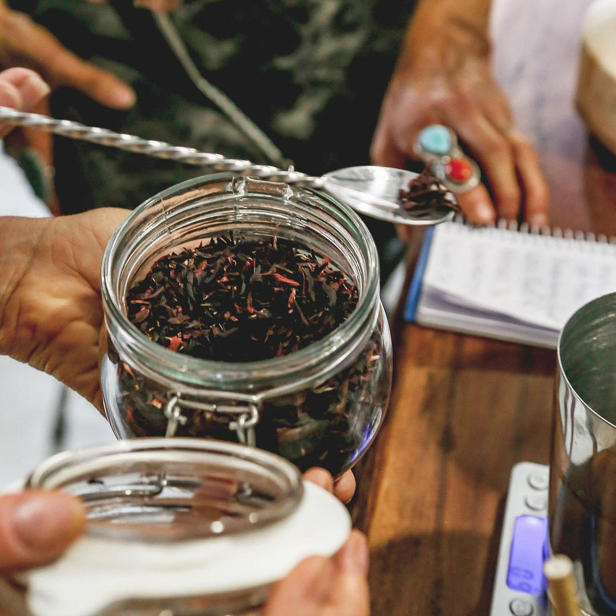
| physical length of the clear glass lid near [175, 487] | 88 mm |
| camera-to-clear glass lid near [175, 487] distance | 347 mm |
| object width the glass jar near [251, 393] | 118 mm |
